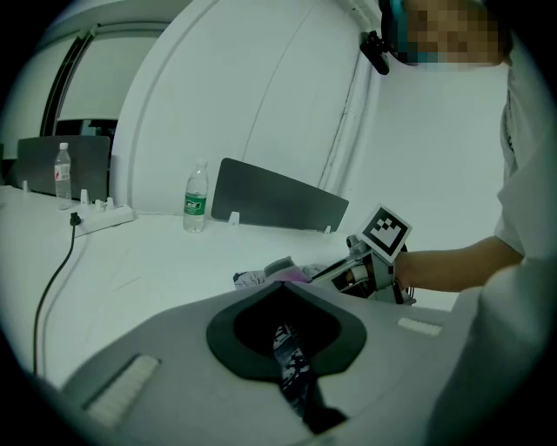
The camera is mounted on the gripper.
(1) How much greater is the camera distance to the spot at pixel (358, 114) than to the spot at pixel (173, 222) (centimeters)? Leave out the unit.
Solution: 36.6
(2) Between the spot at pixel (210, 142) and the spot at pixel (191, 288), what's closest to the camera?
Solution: spot at pixel (191, 288)
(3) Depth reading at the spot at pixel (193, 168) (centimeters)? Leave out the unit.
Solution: 46.8
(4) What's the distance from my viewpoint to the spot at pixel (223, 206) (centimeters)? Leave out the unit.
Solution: 48.5
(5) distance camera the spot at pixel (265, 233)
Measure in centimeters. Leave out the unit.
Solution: 55.9
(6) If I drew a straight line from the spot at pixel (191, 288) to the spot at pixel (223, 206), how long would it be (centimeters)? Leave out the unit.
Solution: 33.7
